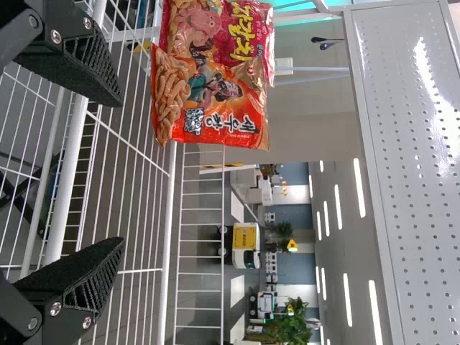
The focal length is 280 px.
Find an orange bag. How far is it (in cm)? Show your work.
Location: (215, 108)
Edges: (152, 95), (265, 99)
Apparent size = √((265 - 152)² + (99 - 95)²) = 113 px
Real size ≈ 19.4 cm
Depth = focal length × real size / apparent size = 280 × 19.4 / 113 = 48.1 cm
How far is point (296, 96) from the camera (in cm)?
168.0
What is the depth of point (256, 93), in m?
0.499
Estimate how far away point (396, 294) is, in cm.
40.5
